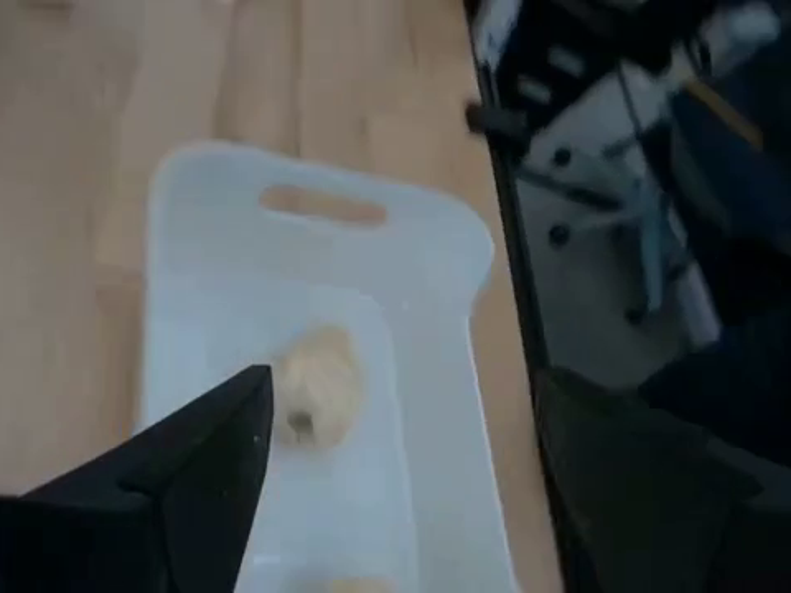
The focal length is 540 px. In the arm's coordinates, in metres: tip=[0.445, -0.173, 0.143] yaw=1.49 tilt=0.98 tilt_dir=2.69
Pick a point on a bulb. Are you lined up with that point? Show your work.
Bulb: at (317, 382)
Spot straight below the gripper: (228, 501)
Gap right in the picture ≈ 0.018 m
Gap up in the picture ≈ 0.040 m
Picture right, in the arm's axes = (cos(yaw), sin(yaw)) = (cos(1.49), sin(1.49)) = (0.081, 0.997)
Picture up, in the arm's axes = (-sin(yaw), cos(yaw)) = (-0.997, 0.081)
Move = gap right · picture right + gap up · picture up = 0.018 · (0.081, 0.997) + 0.040 · (-0.997, 0.081) = (-0.038, 0.021) m
New position = tip + move = (0.445, -0.173) + (-0.038, 0.021) = (0.407, -0.152) m
Length of the move = √((-0.038)² + 0.021²) = 0.043 m
Lined up (within 0.02 m)? 0.043 ≥ 0.02, so no
